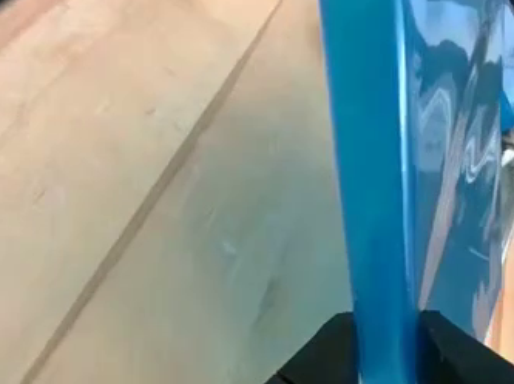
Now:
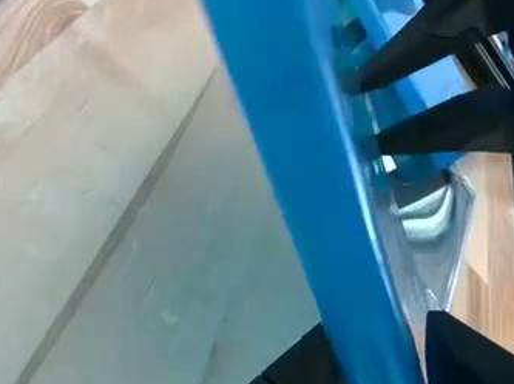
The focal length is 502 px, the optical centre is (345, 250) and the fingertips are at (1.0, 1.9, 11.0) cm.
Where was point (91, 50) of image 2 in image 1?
out of view
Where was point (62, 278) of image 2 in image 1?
[125, 196]
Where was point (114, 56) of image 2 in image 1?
out of view
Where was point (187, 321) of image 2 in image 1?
[246, 254]
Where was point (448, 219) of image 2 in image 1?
[504, 185]
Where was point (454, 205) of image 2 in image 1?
[511, 171]
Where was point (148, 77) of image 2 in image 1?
[213, 4]
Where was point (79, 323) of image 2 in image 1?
[141, 243]
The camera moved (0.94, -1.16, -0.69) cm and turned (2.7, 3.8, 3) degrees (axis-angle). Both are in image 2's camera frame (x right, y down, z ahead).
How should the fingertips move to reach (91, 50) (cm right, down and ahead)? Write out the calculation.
Same point in image 1: out of view, so can't triangulate
Depth by eye ≈ 16.0 cm
Right of the camera ≈ -8.2 cm
Down from the camera ≈ -6.5 cm
From the fingertips = (right, down, depth) - fingertips = (-8.2, -6.5, 16.0) - (1.0, 1.9, 11.0) = (-9.2, -8.4, 5.0) cm
Between the fingers? no
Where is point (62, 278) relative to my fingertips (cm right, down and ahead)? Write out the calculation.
Same point in image 1: (125, 196)
Lens distortion: small
Without the rotation = (125, 196) rotated by (-2.7, -3.8, -3) degrees = (83, 231)
Shift in y = 231 - 278 = -47 px
Pixels from centre = 231 - 250 = -19 px
Depth = (focal length * move down - pixels from centre * move ahead) / shift = (502 * (-1.16) - (-19) * (-0.69)) / (-47) = (-582.32 - 13.11) / (-47) = -595.43 / (-47) = 12.7 cm
Right of the camera = (x - centre x) * depth / focal length = (62 - 345) * 12.7 / 502 = -7.2 cm
Down from the camera = (y - centre y) * depth / focal length = (278 - 250) * 12.7 / 502 = 0.7 cm
From the fingertips = (right, down, depth) - fingertips = (-7.2, 0.7, 12.7) - (1.0, 1.9, 11.0) = (-8.2, -1.2, 1.7) cm
Between the fingers? no
